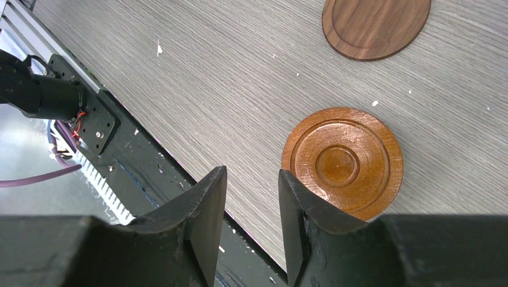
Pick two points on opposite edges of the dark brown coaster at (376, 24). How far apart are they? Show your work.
Actual size ≈ 8.3 cm
Opposite edges: (323, 30), (421, 30)
Size in the image = 421 − 323 = 98 px
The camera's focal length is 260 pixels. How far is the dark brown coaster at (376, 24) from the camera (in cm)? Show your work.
Distance = focal length × actual size ÷ size in the image = 260 × 8.3 ÷ 98 = 22.0 cm
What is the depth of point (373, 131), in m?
0.227
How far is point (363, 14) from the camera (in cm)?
23.6
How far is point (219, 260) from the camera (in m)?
0.308
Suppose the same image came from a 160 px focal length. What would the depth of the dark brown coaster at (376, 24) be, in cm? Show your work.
Distance = focal length × actual size ÷ size in the image = 160 × 8.3 ÷ 98 = 13.6 cm
